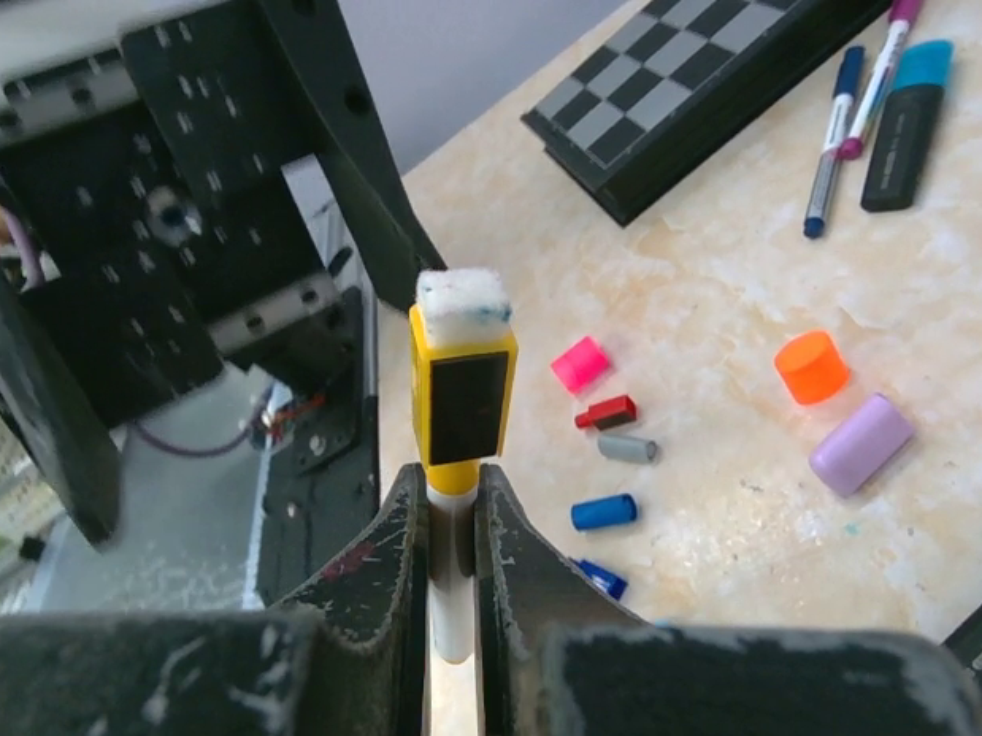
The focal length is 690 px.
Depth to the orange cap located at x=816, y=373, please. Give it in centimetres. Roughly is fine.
It's 30 cm away.

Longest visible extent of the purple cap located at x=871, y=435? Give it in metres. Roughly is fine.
0.04 m or so.

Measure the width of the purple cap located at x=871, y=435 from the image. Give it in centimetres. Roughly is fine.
About 2 cm across.

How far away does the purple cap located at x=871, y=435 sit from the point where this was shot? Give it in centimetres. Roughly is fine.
Its depth is about 28 cm.

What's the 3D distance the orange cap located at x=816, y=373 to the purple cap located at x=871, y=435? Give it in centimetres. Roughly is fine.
I get 4 cm.

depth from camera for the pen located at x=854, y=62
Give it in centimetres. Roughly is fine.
41 cm from the camera.

